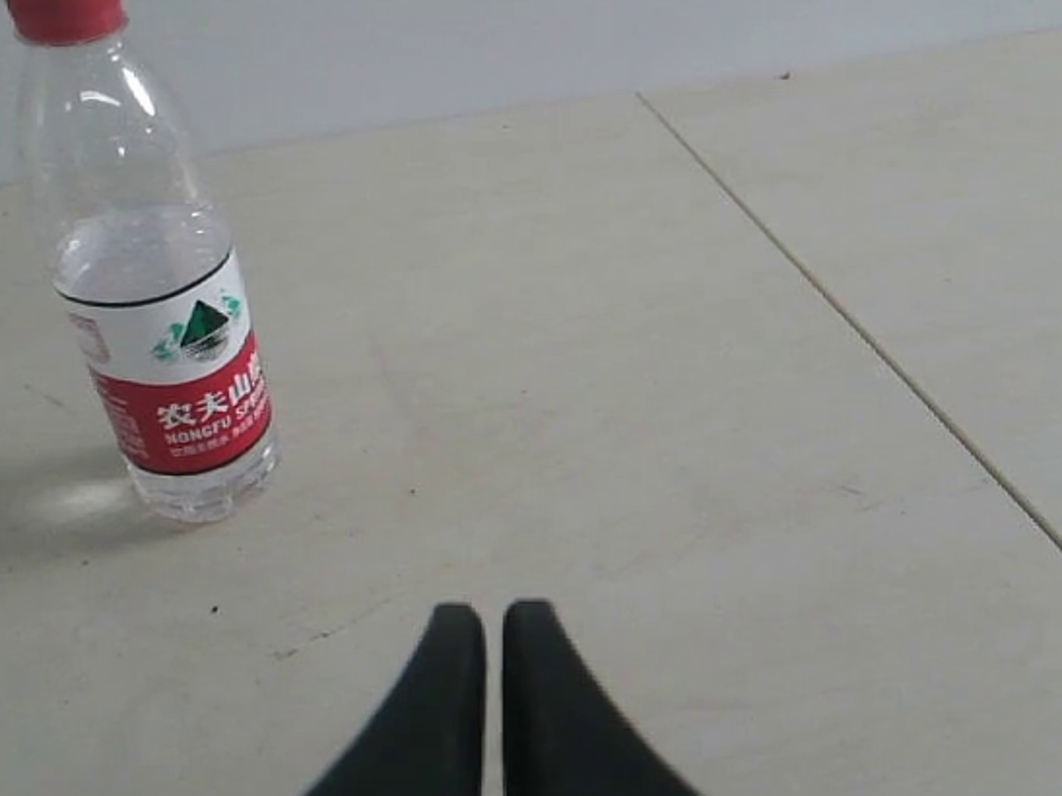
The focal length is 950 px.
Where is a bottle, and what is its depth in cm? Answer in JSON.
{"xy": [156, 278], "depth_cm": 33.2}
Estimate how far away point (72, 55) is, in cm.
29.1
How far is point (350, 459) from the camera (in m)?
0.450
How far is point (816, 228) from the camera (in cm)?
58.9
